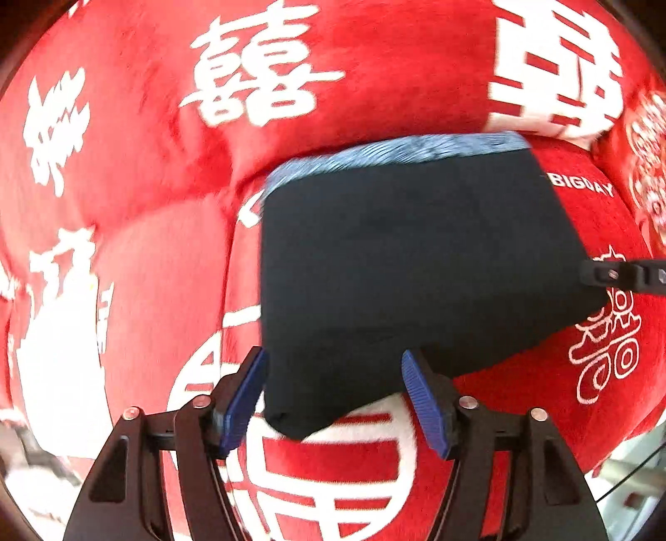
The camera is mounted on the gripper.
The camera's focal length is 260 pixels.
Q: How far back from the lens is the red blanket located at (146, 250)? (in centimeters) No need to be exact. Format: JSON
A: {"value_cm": 30}
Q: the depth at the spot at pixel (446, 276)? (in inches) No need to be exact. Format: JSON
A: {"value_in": 6}
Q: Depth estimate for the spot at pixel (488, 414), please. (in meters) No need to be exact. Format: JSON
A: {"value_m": 0.07}
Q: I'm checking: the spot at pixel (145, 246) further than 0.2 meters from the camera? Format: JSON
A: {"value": true}
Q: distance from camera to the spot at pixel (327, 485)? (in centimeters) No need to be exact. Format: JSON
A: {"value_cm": 17}
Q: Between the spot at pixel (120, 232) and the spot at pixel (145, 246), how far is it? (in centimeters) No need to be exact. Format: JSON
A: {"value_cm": 11}
